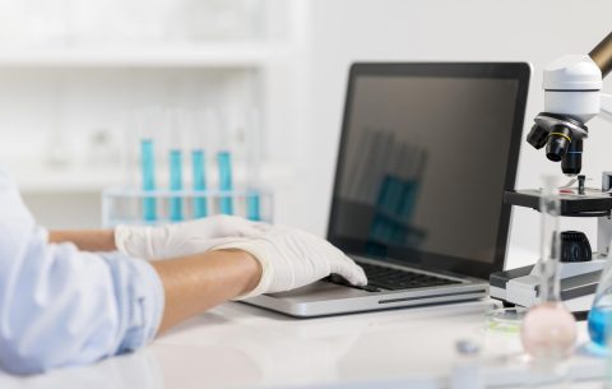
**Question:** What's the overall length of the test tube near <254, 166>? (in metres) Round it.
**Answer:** Estimated 0.16 metres.

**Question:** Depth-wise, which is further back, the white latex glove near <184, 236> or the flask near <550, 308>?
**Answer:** Farther: the white latex glove

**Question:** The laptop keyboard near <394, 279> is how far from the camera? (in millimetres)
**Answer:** It's 1660 millimetres away.

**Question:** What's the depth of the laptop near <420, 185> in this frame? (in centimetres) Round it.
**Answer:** Looks like 180 centimetres.

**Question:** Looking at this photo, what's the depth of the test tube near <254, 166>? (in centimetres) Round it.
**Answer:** The test tube near <254, 166> sits about 227 centimetres away.

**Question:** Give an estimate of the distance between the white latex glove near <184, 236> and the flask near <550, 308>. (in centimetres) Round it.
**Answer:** About 46 centimetres apart.

